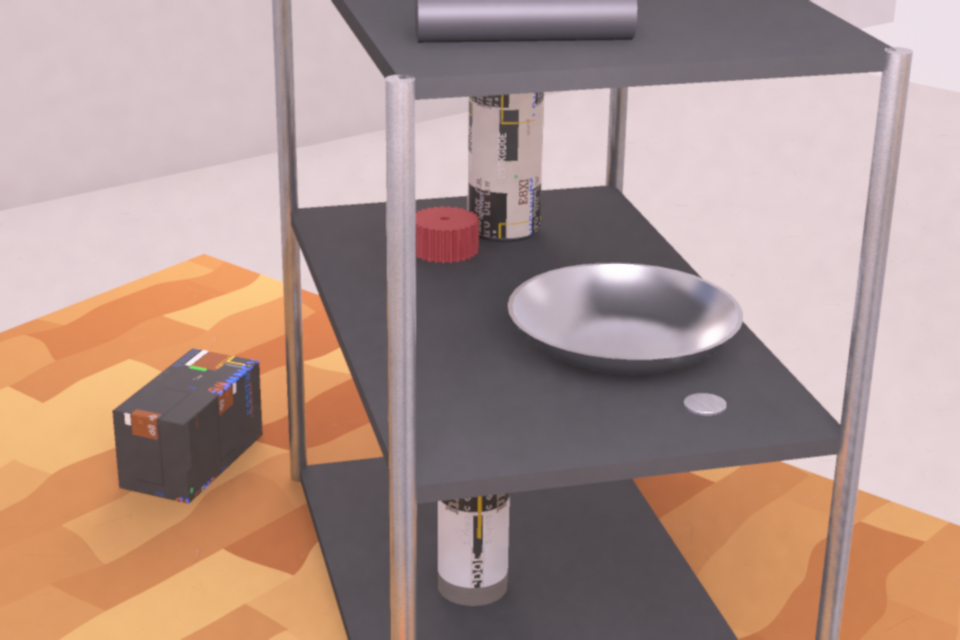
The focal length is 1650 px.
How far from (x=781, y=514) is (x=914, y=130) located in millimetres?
4107

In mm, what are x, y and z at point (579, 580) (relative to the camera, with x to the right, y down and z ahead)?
(72, 187, 1185)

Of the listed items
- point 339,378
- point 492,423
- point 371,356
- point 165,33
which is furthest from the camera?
point 165,33

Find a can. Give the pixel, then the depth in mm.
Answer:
(505, 164), 1153 mm

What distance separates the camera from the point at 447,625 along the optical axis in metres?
1.133

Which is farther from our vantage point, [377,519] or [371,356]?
[377,519]

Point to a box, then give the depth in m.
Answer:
[188, 425], 1.272 m

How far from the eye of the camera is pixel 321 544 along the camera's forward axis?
1230 millimetres

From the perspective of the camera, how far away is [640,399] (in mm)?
962

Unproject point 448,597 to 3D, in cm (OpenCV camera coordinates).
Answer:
(-2.2, 19.5, 116.0)

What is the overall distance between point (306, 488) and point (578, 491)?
21.4 cm

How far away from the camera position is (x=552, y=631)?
1128mm

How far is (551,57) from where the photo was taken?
0.812 metres

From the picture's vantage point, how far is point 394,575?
882 mm

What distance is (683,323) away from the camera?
1042 millimetres

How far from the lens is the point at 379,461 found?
133.9 centimetres

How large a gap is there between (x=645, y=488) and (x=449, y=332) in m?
0.347

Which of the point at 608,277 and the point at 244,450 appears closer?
the point at 608,277

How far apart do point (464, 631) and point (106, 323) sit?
625mm
